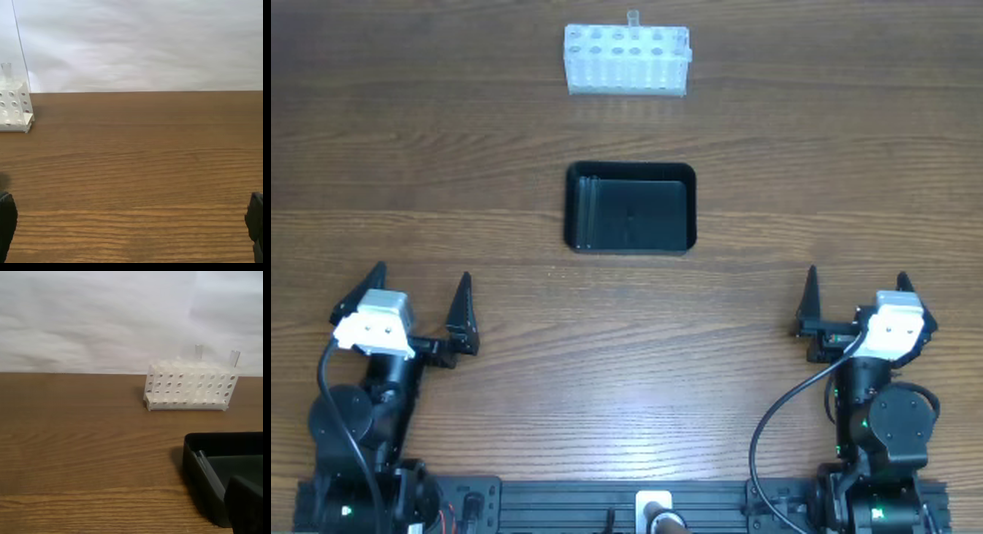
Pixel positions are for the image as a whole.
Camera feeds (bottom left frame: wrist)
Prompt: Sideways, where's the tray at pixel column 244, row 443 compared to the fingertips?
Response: 209 millimetres right

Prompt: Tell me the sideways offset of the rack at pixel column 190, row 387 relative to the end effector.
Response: 154 millimetres right

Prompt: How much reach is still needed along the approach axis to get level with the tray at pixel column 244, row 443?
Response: 240 millimetres

